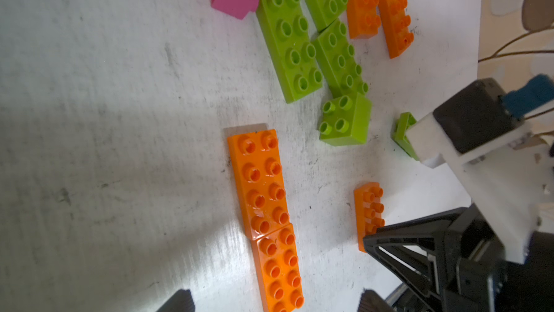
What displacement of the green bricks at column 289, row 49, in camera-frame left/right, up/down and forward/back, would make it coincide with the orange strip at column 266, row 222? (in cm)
1.5 centimetres to the left; 10.5 centimetres down; 0.1 centimetres back
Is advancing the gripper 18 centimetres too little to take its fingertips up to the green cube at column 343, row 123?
No
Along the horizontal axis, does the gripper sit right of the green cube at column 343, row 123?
No
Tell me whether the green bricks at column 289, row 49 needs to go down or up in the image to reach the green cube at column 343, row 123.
Down
